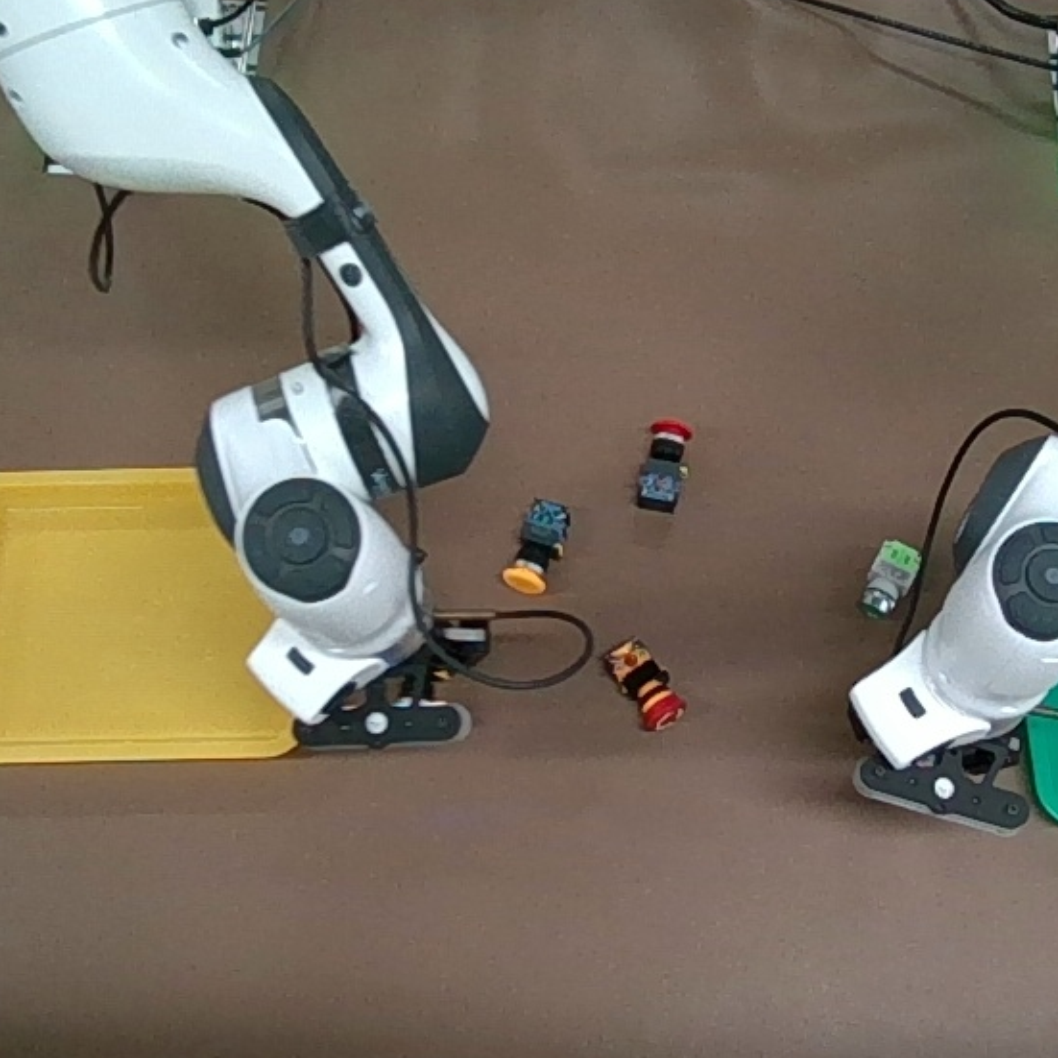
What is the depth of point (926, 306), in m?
1.206
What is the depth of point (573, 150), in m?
1.250
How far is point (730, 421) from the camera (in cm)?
116.5
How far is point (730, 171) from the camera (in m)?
1.241
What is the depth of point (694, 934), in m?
1.018
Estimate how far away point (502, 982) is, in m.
1.005
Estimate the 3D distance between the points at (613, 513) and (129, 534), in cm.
43.3
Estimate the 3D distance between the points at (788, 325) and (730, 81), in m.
0.277
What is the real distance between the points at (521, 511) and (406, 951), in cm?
39.3
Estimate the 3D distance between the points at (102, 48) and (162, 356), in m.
0.575
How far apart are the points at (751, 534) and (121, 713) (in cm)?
57.0
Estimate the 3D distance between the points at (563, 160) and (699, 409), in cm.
30.0
